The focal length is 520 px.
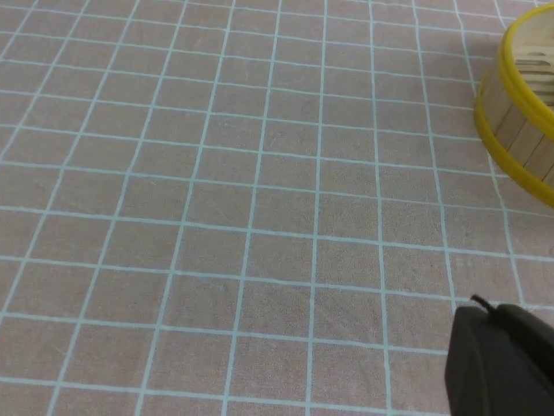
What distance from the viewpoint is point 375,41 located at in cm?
52.3

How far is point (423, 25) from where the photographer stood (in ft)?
1.786

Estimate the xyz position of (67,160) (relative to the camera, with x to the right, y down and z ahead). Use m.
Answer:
(-0.161, -0.037, 0.405)

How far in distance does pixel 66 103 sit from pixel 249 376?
280mm

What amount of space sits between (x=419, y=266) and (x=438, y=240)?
2.9cm

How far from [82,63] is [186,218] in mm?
202

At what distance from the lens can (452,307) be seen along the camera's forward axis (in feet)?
1.134

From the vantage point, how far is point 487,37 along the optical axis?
1.759 feet

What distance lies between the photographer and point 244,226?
1.237 feet

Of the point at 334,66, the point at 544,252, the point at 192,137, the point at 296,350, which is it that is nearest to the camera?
the point at 296,350

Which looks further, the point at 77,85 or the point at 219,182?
the point at 77,85

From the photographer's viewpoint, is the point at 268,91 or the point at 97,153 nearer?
the point at 97,153

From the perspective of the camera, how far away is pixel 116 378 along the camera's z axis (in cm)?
30.5

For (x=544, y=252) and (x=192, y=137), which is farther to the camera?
(x=192, y=137)

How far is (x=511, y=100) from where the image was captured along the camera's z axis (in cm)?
40.0

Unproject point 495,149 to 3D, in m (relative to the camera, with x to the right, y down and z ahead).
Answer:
(0.179, -0.048, 0.428)

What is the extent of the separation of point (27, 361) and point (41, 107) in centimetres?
22.2

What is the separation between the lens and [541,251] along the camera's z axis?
1.238ft

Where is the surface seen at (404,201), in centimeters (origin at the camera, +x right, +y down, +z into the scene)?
(9.8, -0.5, 40.0)

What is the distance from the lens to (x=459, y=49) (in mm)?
521

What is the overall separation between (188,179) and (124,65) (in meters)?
0.150

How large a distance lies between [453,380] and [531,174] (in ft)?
1.110

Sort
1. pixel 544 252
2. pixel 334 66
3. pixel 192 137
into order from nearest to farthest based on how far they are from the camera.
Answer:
1. pixel 544 252
2. pixel 192 137
3. pixel 334 66
